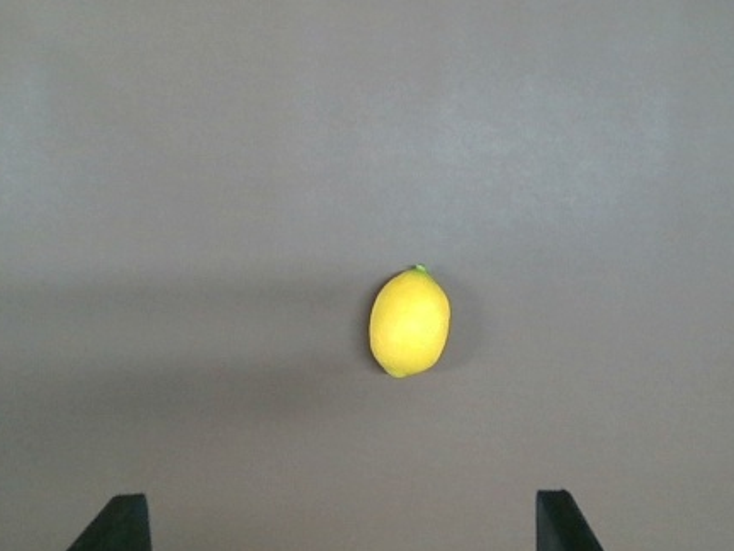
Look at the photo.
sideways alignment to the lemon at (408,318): right by 0.030 m
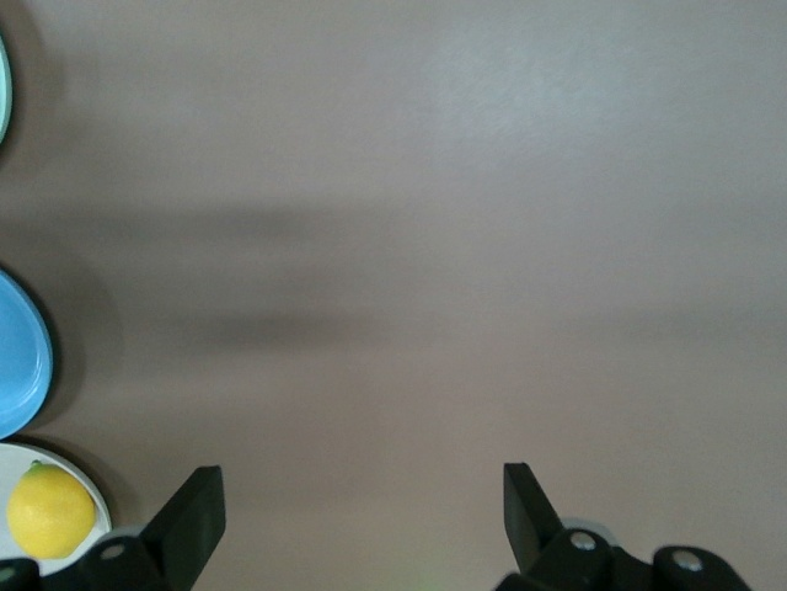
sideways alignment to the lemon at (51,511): left by 0.305 m
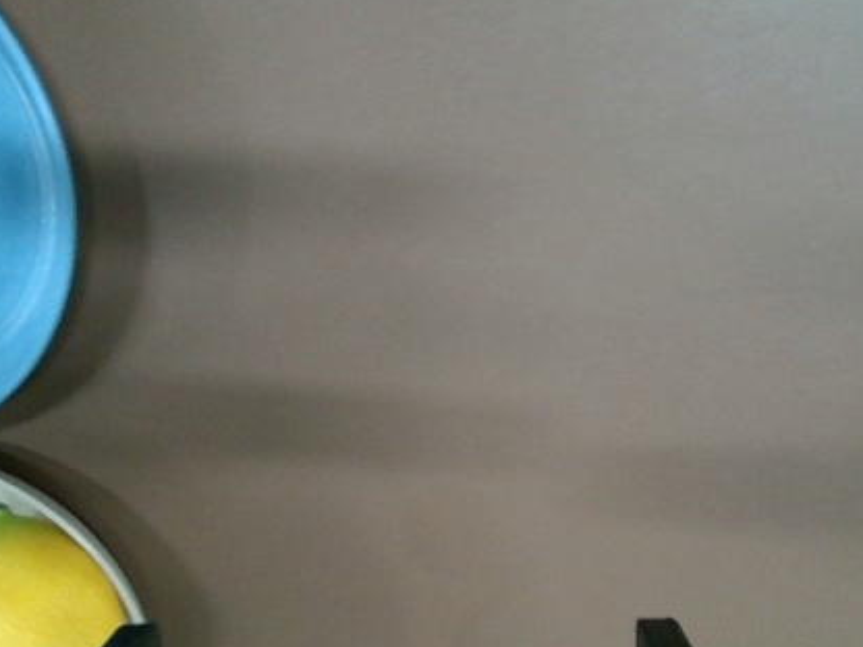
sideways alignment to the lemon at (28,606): left by 0.146 m
